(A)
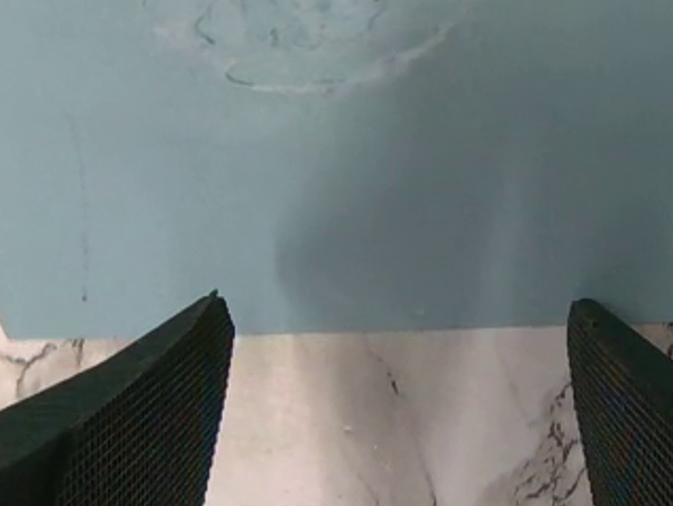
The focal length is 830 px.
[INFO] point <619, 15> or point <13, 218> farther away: point <13, 218>
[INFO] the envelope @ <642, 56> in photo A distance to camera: 12.8 cm
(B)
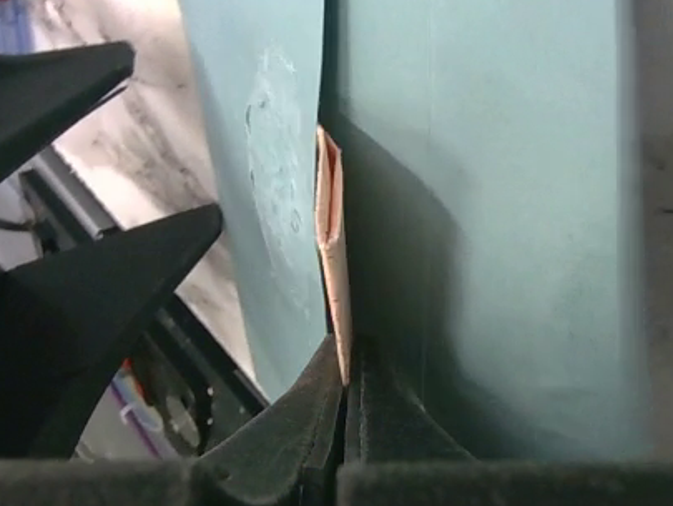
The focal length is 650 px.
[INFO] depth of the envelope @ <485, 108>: 11.6 cm
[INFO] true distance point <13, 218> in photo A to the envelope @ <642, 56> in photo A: 14.8 cm
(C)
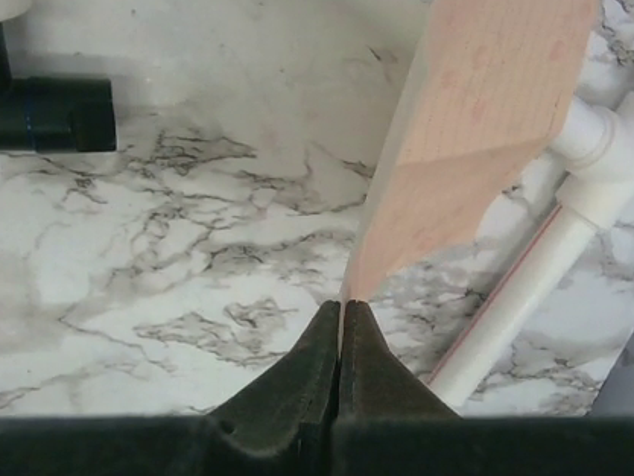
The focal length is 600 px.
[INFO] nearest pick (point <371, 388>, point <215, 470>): point <215, 470>
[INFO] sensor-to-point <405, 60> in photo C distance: 25.1 cm
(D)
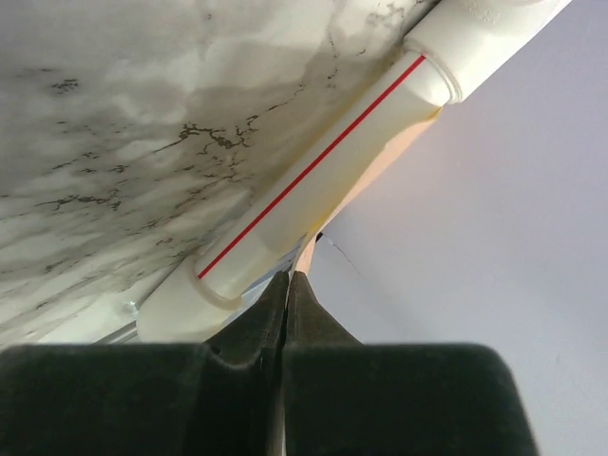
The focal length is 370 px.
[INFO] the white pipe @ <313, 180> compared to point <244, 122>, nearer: point <244, 122>
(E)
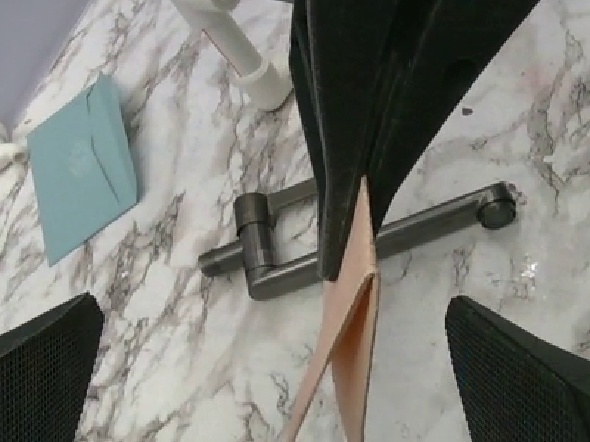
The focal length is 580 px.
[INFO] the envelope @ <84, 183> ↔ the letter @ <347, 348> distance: 50.4 cm
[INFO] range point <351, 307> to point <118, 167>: 48.3 cm
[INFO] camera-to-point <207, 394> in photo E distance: 42.0 cm
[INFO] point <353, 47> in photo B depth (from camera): 13.6 cm
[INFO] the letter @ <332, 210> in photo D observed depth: 15.6 cm
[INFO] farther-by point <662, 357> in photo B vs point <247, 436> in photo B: 2.1 cm
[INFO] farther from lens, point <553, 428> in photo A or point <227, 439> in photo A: point <227, 439> in photo A
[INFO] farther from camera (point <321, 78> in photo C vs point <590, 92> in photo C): point <590, 92> in photo C
